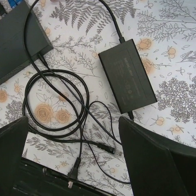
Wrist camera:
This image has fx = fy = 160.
What's the real length of the black power adapter @ 127,75, longest dimension? Roughly is fine.
Answer:
Approx. 0.10 m.
What gripper opening do I need for the black power adapter @ 127,75? Roughly is fine.
Answer:
Approx. 0.06 m.
Out of the black power adapter @ 127,75 and the black plug @ 1,8, which one is the farther away?
Answer:
The black plug.
